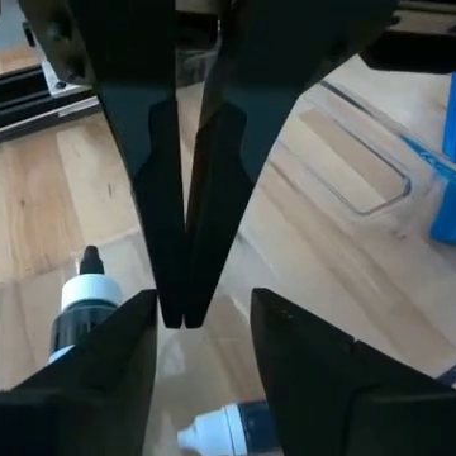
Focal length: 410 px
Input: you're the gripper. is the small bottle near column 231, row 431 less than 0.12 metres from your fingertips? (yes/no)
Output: Yes.
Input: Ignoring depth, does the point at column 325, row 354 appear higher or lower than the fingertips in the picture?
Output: Lower.
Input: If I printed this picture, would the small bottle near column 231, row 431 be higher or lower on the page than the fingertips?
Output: Lower.
